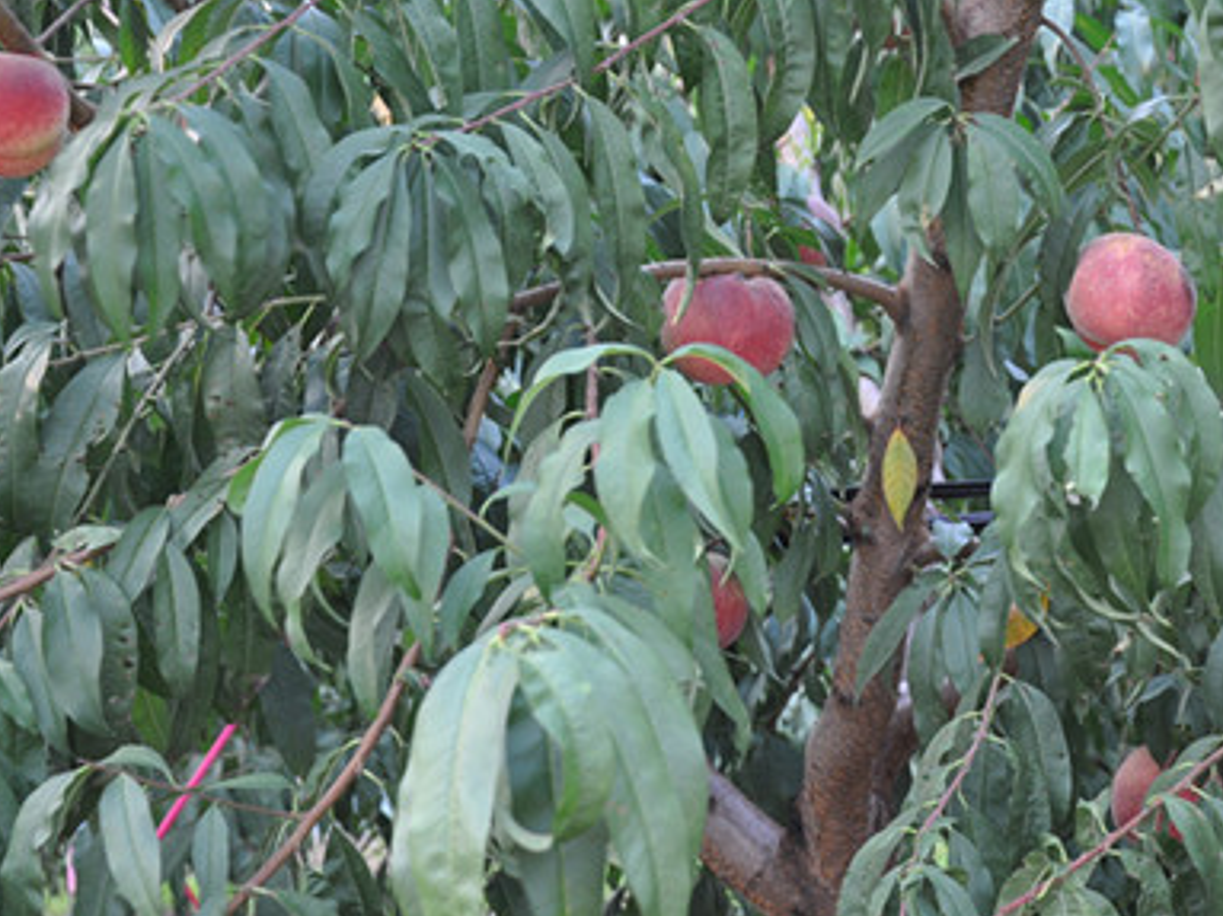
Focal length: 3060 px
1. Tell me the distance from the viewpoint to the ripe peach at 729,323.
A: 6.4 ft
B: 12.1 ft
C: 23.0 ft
A
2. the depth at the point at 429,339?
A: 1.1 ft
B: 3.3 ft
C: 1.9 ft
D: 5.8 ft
D
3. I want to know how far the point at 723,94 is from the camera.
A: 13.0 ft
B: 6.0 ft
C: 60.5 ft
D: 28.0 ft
B
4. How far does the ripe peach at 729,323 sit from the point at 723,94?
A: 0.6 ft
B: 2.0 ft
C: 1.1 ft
A
